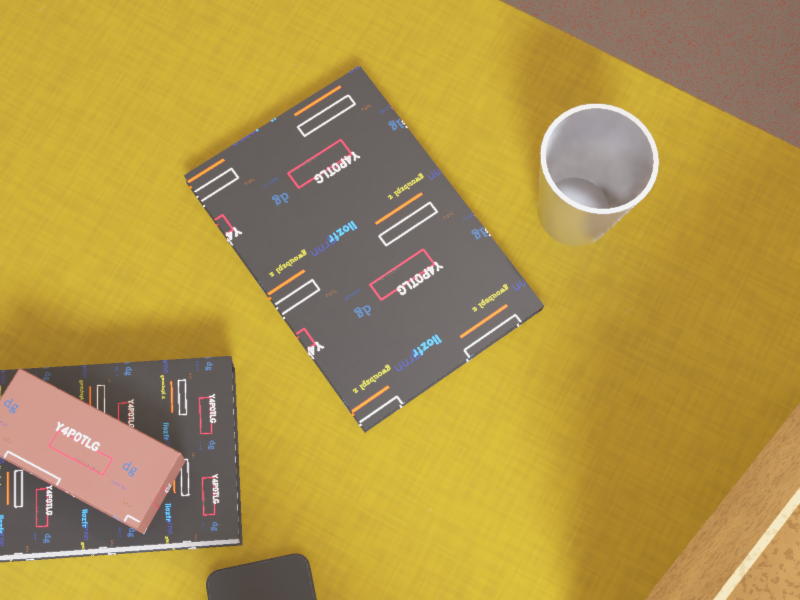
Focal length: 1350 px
Q: Distance from the cup at (593, 172) to the box at (85, 451)?
[A] 193mm
[B] 46mm
[C] 397mm
[D] 94mm
A: C
Q: Estimate the distance that separates the book at (363, 247) and point (398, 407).
[A] 208mm
[B] 382mm
[C] 114mm
A: C
Q: What's the distance to the book at (363, 247) from the camera position?
[A] 217mm
[B] 938mm
[C] 451mm
A: B
Q: What's the z-distance of the cup at (593, 172) from the camera?
[A] 220mm
[B] 956mm
[C] 459mm
[D] 1992mm
A: B
Q: Point (636, 513) — depth?
[A] 644mm
[B] 904mm
A: B
Q: Need depth of the box at (85, 451) from the camera.
[A] 1234mm
[B] 835mm
A: B
Q: distance from camera to point (398, 407)?
[A] 917mm
[B] 2010mm
[C] 1358mm
A: A
Q: I'd like to know the distance between point (724, 481) and point (374, 194).
[A] 310mm
[B] 179mm
A: A
